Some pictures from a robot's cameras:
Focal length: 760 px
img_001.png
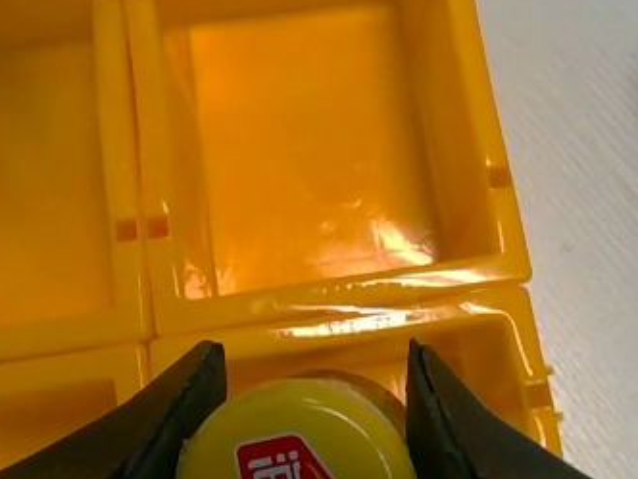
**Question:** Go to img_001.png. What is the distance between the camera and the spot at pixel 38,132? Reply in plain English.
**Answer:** The depth of the spot at pixel 38,132 is 33.3 centimetres.

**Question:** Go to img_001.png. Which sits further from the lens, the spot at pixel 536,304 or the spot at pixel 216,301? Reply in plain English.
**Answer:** Looking at the spot at pixel 216,301 and the spot at pixel 536,304, the one further back is the spot at pixel 536,304.

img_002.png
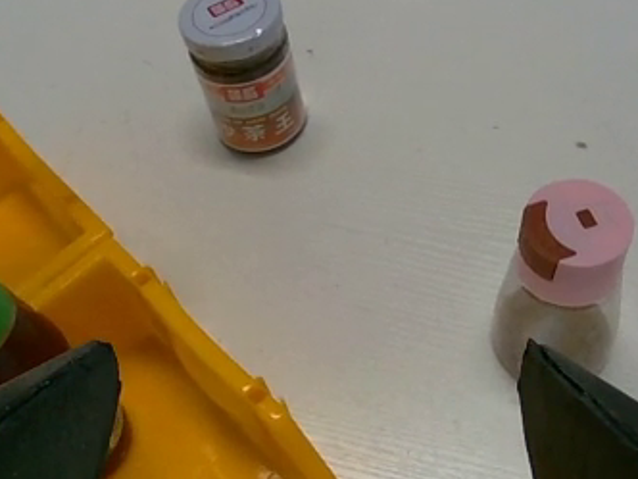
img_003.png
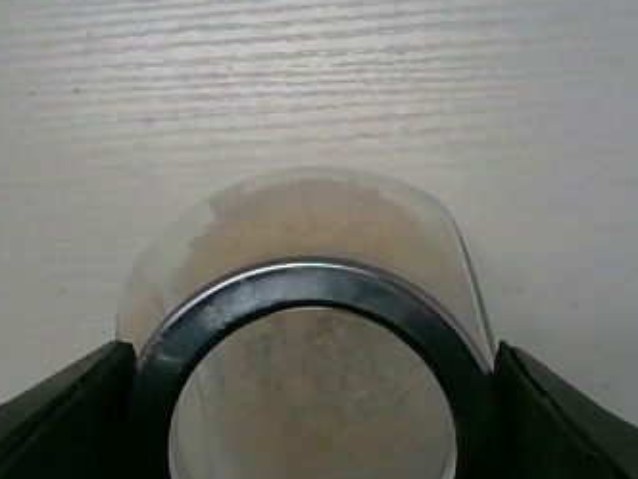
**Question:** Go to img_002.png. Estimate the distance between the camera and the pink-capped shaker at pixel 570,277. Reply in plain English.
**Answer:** The pink-capped shaker at pixel 570,277 has a depth from the camera of 31.0 centimetres.

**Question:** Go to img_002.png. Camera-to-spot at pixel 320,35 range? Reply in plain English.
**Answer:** The estimated depth of the spot at pixel 320,35 from the camera is 56.8 centimetres.

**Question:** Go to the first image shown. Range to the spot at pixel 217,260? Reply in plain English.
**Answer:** The distance between the lens and the spot at pixel 217,260 is 31.6 centimetres.

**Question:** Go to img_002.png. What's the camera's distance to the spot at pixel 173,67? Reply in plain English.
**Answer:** Along the camera's viewing axis, the spot at pixel 173,67 is 57.0 centimetres out.

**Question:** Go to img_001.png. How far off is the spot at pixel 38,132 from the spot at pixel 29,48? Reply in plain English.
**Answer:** The spot at pixel 38,132 lies at a distance from the spot at pixel 29,48 of about 4.0 centimetres.

